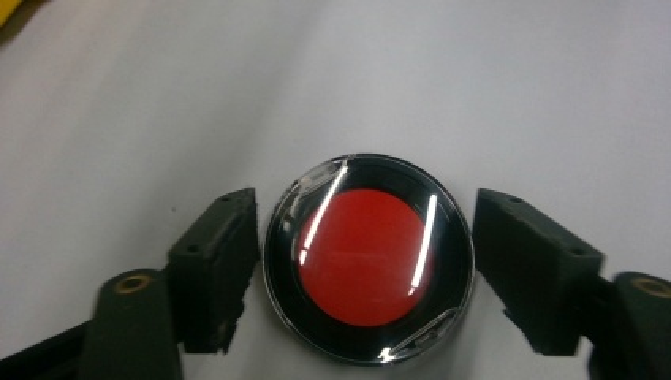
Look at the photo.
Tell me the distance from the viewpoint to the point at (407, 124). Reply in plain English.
I'd say 0.127 meters.

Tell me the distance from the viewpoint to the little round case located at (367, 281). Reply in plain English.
I'd say 0.101 meters.

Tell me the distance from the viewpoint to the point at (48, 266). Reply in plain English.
I'd say 0.114 meters.

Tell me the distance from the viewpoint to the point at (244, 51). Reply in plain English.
I'd say 0.138 meters.

